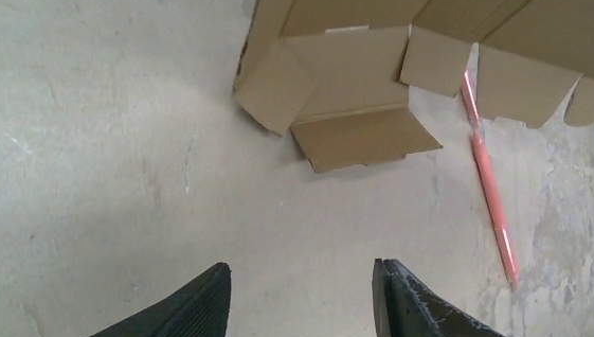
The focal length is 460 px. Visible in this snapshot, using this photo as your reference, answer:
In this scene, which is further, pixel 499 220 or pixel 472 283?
pixel 499 220

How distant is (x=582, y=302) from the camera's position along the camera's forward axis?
44.3 centimetres

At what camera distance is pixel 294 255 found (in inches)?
10.43

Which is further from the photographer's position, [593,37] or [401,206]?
[401,206]

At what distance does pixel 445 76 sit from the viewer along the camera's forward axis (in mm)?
297

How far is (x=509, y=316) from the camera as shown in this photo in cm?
36.5

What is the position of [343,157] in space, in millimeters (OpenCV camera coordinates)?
(29, -7, 283)

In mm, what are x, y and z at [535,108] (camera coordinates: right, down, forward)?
(172, -43, 317)

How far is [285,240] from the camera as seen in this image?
10.41 inches

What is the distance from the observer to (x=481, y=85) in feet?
1.013

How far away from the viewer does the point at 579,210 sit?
50.0 cm

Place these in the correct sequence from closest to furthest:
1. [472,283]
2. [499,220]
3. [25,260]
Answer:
[25,260] → [472,283] → [499,220]

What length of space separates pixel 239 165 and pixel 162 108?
51mm

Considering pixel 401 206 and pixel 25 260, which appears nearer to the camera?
pixel 25 260

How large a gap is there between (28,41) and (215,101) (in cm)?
9.2

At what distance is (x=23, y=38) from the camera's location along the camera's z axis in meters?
0.219

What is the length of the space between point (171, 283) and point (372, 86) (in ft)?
0.565

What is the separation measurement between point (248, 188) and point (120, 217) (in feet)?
0.234

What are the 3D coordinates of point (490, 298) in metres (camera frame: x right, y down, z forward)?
(0.160, 0.107, 0.357)

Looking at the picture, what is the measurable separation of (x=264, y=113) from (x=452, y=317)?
0.193 m

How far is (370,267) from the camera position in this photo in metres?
0.294

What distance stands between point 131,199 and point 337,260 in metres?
0.126

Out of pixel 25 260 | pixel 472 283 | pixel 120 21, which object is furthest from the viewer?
pixel 472 283
